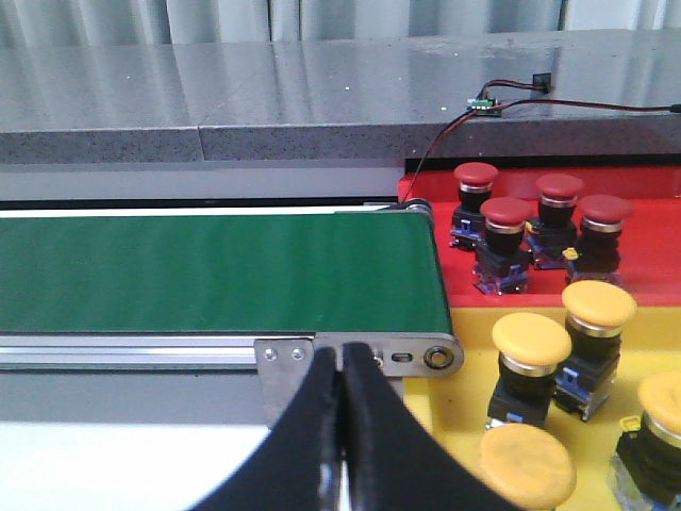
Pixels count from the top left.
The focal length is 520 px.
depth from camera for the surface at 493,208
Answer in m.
That's 0.395 m.
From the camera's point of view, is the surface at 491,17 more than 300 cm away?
Nope.
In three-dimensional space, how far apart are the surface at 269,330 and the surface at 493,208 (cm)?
My estimate is 20.0 cm.
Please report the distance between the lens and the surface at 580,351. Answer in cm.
Roughly 30.0 cm from the viewpoint.
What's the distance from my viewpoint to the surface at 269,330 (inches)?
Around 11.5 in.
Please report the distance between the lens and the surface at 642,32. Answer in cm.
Close to 96.5 cm.
